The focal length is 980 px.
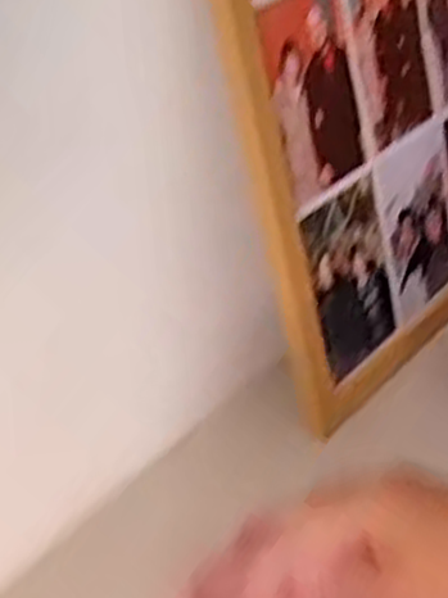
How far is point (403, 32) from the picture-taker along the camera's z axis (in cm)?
69.8

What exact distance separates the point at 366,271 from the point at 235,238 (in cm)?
13.2

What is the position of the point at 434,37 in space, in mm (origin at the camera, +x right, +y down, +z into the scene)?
(160, -198, 733)

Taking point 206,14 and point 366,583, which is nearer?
point 366,583

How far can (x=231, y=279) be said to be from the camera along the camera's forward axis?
60.9 centimetres

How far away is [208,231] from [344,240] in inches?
4.64

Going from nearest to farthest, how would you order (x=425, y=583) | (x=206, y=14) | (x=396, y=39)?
1. (x=425, y=583)
2. (x=206, y=14)
3. (x=396, y=39)

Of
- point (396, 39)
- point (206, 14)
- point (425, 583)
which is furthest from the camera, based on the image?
point (396, 39)

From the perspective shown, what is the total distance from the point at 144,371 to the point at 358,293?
6.89 inches

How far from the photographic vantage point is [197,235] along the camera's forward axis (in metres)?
0.599

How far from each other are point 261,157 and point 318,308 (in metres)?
0.120

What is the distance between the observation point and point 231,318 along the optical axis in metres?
0.613

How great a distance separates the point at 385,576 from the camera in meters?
0.432

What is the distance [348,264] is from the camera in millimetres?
676

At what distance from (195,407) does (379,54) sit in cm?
28.0

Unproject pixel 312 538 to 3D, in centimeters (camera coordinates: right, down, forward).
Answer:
(4.0, 10.8, 44.1)

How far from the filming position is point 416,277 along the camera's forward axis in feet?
2.438

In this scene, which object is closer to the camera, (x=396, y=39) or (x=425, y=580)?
(x=425, y=580)

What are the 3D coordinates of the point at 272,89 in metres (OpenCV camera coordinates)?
(0.030, -0.130, 0.601)

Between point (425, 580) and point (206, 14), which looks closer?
point (425, 580)

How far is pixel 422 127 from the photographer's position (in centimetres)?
72.9

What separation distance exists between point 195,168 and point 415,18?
0.238 metres

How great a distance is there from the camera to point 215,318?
61.1cm
